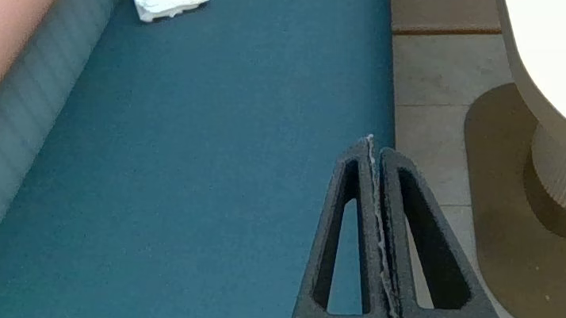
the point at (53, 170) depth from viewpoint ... 74.7 centimeters
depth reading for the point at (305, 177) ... 66.9 centimeters
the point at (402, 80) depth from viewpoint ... 153.5 centimeters
